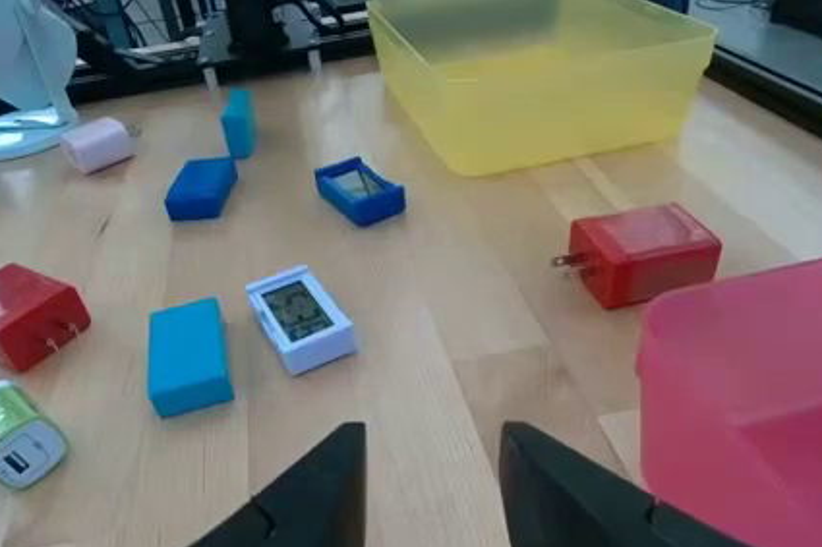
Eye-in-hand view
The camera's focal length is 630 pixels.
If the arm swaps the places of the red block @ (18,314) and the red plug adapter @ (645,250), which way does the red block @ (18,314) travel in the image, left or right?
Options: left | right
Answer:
right
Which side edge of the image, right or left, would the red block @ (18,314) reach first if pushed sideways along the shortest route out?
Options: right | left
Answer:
left
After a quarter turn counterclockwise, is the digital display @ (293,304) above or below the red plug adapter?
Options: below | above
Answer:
below
